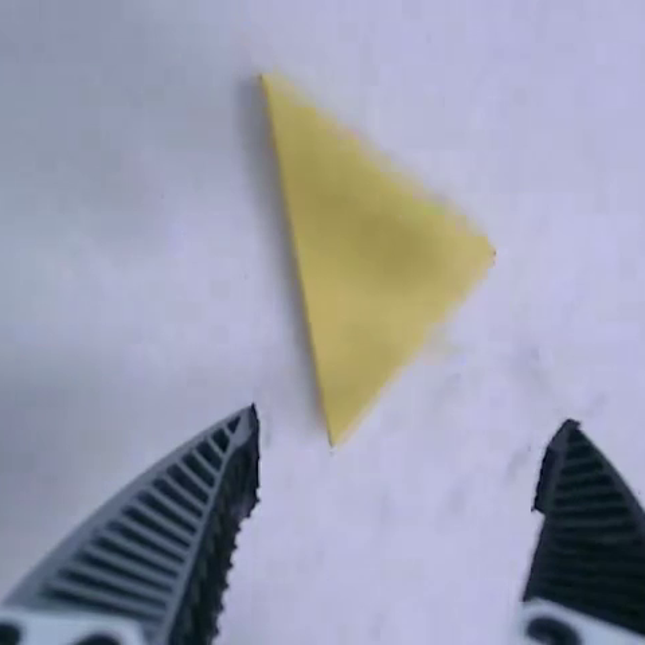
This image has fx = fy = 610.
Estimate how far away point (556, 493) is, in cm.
10.4
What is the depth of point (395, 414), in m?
0.178
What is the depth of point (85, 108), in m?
0.148
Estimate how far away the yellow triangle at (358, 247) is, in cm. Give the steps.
True span ≈ 4.8 cm
Edge pixels: (292, 260), (474, 225)
Span in the image = √((474 − 292)² + (260 − 225)²) = 185 px
Depth = focal length × true span ÷ span in the image = 610 × 4.8 ÷ 185 = 15.8 cm
